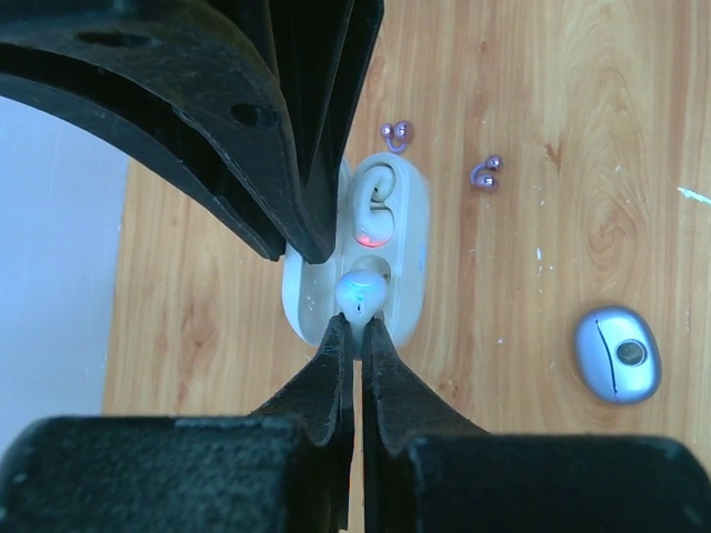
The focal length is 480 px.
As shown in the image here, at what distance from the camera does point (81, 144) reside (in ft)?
1.827

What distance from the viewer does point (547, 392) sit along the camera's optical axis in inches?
13.33

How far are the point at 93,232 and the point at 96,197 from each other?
43mm

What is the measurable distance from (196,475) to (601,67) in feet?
1.306

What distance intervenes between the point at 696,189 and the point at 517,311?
0.141 m

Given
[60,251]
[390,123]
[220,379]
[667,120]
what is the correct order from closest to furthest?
[667,120] < [390,123] < [220,379] < [60,251]

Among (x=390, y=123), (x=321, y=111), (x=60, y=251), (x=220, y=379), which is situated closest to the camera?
(x=321, y=111)

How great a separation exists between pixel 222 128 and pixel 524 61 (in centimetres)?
35.2

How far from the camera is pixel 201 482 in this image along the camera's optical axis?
0.032 metres

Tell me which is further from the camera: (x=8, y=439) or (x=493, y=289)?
(x=8, y=439)

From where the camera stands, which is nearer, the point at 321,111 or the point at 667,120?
the point at 321,111

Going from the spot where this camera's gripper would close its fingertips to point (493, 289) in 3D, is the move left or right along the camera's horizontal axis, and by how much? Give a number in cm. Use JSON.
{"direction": "right", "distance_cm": 10.4}

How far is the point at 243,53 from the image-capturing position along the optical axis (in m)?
0.063

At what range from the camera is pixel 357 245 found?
0.158 metres

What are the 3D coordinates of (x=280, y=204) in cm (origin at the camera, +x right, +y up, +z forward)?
(-1.8, 1.5, 11.6)

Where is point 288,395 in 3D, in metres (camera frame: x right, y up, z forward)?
(-0.012, -0.023, 0.087)

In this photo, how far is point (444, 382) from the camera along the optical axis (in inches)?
14.80

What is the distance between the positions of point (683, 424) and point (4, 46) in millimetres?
368

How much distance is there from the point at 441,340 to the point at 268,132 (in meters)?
0.316

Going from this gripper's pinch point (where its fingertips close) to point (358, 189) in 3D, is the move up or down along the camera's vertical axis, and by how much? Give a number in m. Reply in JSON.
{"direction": "up", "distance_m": 0.044}

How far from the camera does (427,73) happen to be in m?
0.414

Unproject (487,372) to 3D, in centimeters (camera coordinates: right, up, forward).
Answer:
(10.0, -8.0, 36.0)

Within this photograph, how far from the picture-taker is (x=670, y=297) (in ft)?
1.010

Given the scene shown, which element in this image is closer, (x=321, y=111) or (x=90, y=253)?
(x=321, y=111)

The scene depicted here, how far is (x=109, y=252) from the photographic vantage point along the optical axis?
1.934 feet

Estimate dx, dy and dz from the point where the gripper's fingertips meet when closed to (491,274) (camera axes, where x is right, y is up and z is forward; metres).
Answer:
(0.103, 0.012, 0.218)

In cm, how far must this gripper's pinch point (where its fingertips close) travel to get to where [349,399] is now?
5.9
